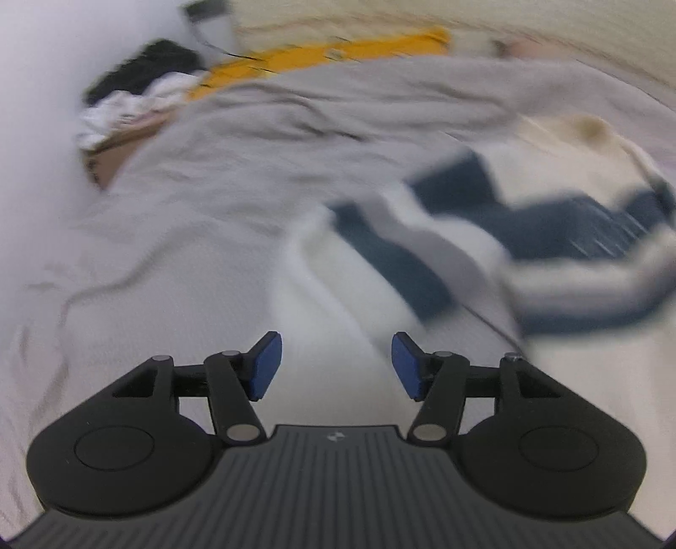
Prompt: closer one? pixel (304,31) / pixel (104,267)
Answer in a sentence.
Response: Pixel (104,267) is in front.

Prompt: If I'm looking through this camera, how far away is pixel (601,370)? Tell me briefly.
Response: Estimated at 7.4 inches.

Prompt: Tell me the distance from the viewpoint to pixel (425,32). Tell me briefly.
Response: 27.1 inches.

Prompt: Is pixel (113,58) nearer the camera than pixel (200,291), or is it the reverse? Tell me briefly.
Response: Going with pixel (200,291).

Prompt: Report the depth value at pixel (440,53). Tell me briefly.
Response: Close to 26.5 inches.

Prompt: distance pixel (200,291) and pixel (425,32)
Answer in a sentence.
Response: I get 34.6 inches.

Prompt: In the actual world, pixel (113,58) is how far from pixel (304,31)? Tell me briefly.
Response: roughly 29.8 inches

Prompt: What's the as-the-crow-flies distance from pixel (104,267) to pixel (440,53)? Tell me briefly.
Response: Looks like 34.6 inches.

